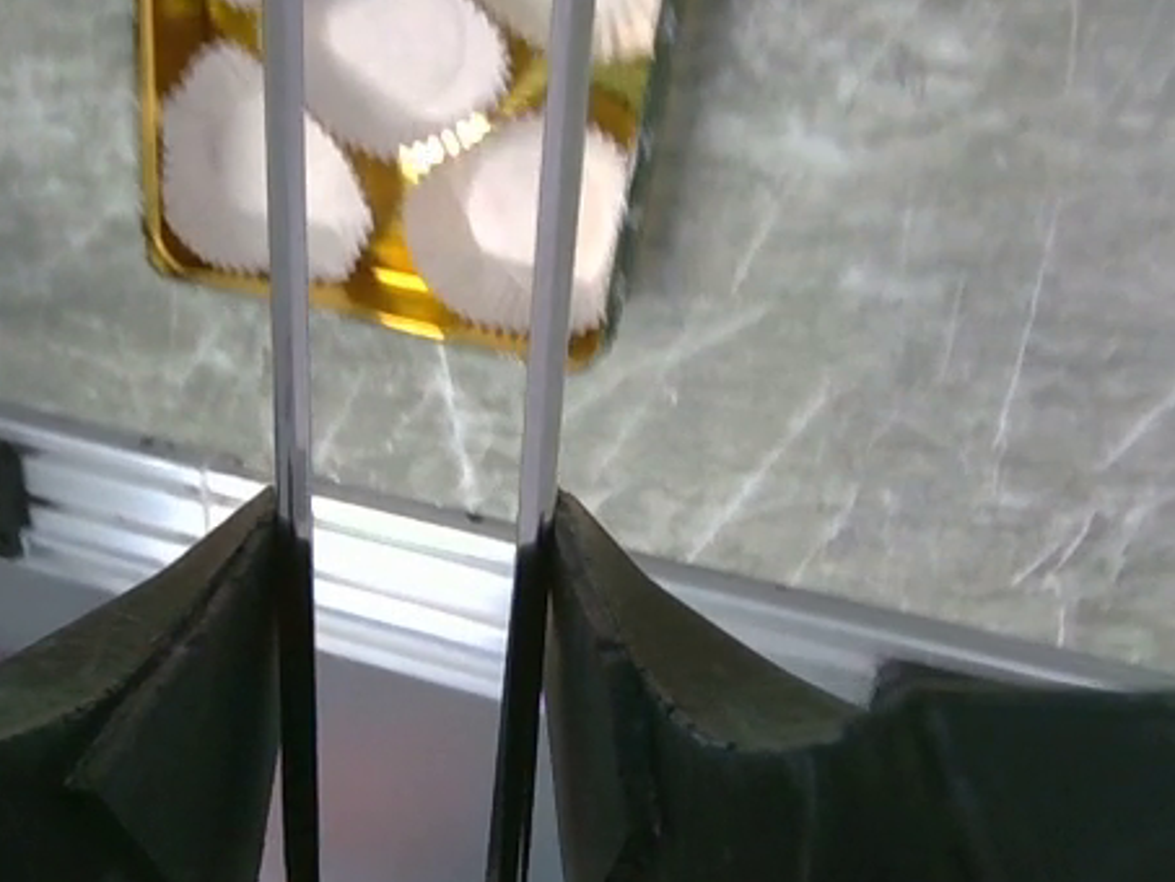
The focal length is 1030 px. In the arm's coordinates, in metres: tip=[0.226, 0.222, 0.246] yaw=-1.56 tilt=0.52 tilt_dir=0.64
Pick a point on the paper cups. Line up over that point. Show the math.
Paper cups: at (382, 29)
Where the gripper would land: (648, 175)
Offset right in the image ≈ -0.095 m
Offset up in the image ≈ 0.038 m
Image right, in the arm's axes = (cos(yaw), sin(yaw)) = (cos(-1.56), sin(-1.56)) = (0.011, -1.000)
Image up, in the arm's axes = (-sin(yaw), cos(yaw)) = (1.000, 0.011)
Move = offset right · image right + offset up · image up = -0.095 · (0.011, -1.000) + 0.038 · (1.000, 0.011) = (0.037, 0.095) m
New position = tip + move = (0.226, 0.222) + (0.037, 0.095) = (0.263, 0.317) m
Distance to move = √(0.037² + 0.095²) = 0.102 m
Lined up to begin with (within 0.02 m)? 0.102 ≥ 0.02, so no
